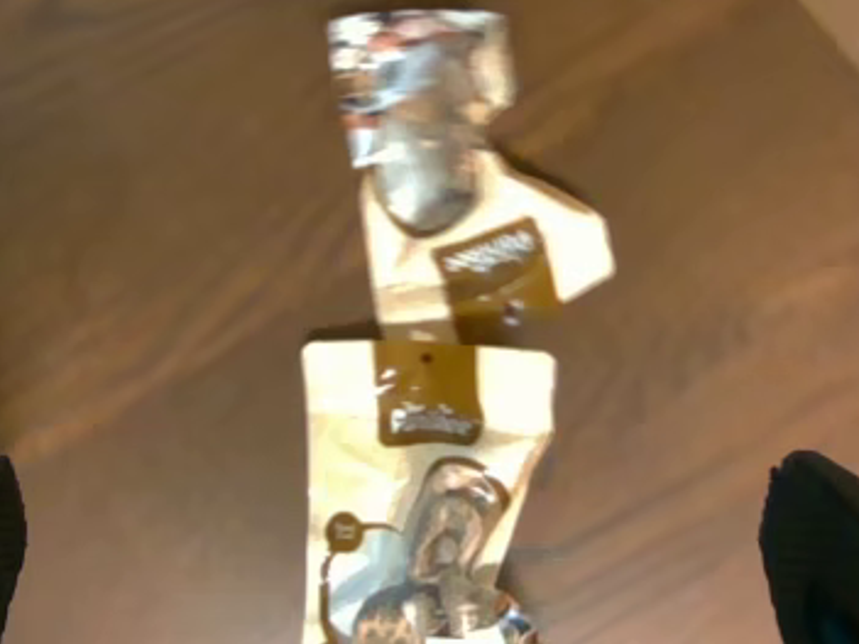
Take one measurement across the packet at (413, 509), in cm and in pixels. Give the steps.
Real size ≈ 13.0 cm
Edge pixels: (310, 509), (521, 510)
Size in pixels = √((521 - 310)² + (510 - 509)²) = 211 px
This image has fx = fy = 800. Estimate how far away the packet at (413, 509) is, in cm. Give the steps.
Depth = focal length × real size / size in pixels = 800 × 13.0 / 211 = 49.3 cm
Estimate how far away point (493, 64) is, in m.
0.50
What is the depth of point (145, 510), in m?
0.49
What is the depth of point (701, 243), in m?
0.53
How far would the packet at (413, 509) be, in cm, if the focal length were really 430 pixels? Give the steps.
Depth = focal length × real size / size in pixels = 430 × 13.0 / 211 = 26.5 cm
